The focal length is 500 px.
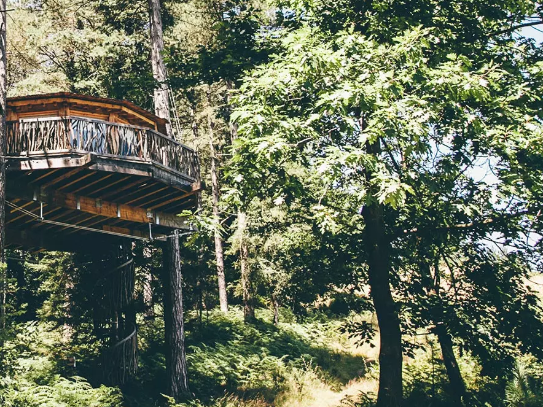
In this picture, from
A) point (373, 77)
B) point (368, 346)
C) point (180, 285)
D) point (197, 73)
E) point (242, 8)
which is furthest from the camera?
point (242, 8)

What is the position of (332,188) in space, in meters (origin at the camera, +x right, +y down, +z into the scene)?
(1.38, -0.35, 11.51)

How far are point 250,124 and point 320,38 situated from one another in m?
2.42

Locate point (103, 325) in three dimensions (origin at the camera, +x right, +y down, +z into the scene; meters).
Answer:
(-5.29, 3.84, 15.42)

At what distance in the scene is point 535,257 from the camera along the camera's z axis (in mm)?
10016

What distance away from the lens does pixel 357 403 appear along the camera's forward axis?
12788 millimetres

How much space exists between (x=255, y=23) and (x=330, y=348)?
51.5 ft

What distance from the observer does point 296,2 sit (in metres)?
9.96

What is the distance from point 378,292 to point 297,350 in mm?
10686

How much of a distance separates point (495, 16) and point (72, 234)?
1282cm

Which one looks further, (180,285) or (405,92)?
(180,285)

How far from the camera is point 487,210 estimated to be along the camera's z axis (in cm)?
1020

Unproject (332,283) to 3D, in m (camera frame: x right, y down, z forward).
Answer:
(1.55, 2.08, 12.93)

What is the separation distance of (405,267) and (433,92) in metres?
4.77

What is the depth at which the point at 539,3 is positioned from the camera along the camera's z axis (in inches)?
387

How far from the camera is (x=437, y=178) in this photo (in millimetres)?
9261

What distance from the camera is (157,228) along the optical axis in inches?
610

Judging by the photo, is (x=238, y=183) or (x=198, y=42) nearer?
(x=238, y=183)

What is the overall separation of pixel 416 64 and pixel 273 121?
2566 millimetres

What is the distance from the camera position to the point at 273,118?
8.87 metres

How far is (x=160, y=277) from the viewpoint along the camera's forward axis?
61.2 ft

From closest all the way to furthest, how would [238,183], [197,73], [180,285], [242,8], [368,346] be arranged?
[238,183] → [197,73] → [180,285] → [368,346] → [242,8]
